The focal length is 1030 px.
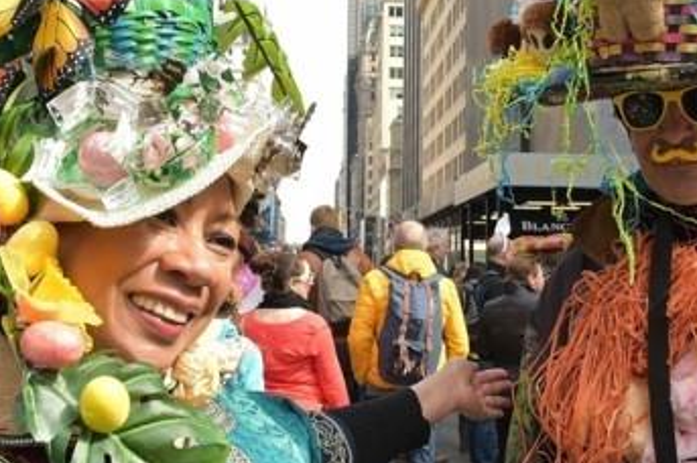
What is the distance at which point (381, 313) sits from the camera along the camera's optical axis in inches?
246

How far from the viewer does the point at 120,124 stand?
1.43m

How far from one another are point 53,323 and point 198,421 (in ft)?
0.76

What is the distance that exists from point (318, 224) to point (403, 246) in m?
1.55

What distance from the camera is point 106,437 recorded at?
136 centimetres

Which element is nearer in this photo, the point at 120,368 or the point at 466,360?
the point at 120,368

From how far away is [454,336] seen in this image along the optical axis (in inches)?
251

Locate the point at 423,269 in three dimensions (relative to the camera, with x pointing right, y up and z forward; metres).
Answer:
(0.46, -0.23, 6.28)

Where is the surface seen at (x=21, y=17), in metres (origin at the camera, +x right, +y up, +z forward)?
(-0.45, 0.30, 1.48)

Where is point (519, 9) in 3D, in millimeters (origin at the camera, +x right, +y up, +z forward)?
(374, 487, 2220)

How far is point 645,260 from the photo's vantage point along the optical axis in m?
2.07

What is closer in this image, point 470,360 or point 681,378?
point 681,378

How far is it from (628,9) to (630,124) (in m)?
0.29

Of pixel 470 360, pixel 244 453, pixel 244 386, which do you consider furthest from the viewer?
pixel 470 360

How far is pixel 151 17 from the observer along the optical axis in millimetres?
1499

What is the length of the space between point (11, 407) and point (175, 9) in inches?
23.7

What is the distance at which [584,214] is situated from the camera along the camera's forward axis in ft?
7.38

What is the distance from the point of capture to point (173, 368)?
5.23 ft

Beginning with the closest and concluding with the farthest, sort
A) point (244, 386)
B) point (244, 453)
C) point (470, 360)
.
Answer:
1. point (244, 453)
2. point (244, 386)
3. point (470, 360)

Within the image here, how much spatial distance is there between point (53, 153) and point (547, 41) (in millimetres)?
1087

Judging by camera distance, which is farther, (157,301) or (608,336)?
(608,336)

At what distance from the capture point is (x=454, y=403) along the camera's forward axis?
2.22m

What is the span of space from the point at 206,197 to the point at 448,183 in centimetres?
7324
